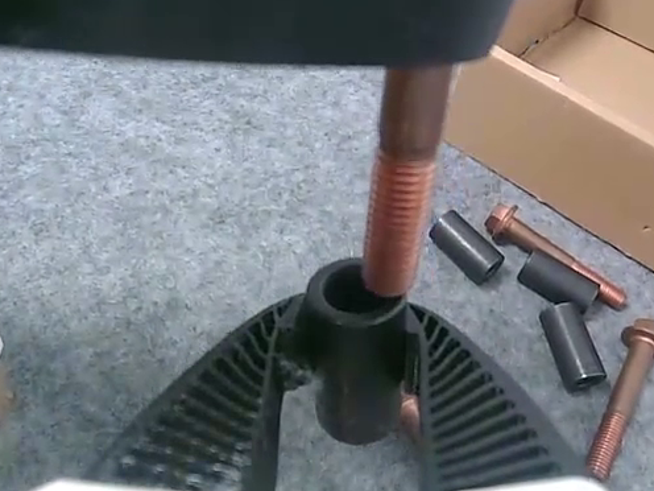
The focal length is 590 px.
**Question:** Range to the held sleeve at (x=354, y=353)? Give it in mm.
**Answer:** Maybe 112 millimetres.

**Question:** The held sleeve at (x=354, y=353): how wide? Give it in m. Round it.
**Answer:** I'd say 0.02 metres.

